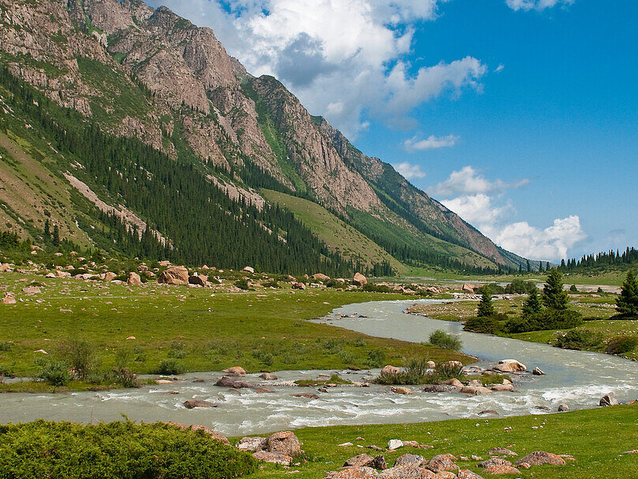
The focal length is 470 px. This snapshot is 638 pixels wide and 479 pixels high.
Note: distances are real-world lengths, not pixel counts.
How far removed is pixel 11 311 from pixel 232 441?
59.0 metres

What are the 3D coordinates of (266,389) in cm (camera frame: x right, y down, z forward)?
(-467, 1376, 4292)

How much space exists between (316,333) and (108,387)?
128 feet

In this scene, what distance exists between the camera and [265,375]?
4814 cm

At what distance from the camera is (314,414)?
3477cm

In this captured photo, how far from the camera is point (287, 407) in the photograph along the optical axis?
36.9 metres

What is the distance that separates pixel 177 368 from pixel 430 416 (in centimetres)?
2668

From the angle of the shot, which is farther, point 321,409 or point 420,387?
point 420,387

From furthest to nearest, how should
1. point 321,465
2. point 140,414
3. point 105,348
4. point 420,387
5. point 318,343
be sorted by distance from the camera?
1. point 318,343
2. point 105,348
3. point 420,387
4. point 140,414
5. point 321,465

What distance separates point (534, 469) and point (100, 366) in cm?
4049

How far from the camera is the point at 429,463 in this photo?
18.9 meters

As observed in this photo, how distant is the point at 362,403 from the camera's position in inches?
1528

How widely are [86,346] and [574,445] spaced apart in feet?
136

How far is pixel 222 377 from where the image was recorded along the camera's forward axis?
46998mm

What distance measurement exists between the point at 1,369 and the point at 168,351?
1648 cm

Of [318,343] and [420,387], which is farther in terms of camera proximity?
[318,343]

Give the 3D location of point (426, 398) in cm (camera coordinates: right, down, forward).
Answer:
(959, 1417, 4078)

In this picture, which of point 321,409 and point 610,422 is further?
point 321,409

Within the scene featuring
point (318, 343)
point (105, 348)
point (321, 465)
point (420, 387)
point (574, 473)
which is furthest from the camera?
point (318, 343)

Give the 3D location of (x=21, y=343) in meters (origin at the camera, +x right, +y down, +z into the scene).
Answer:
(-33.13, 11.71, 54.76)

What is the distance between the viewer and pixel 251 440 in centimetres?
2490

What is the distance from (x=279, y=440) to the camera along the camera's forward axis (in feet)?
78.3

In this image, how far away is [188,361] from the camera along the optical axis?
52932mm
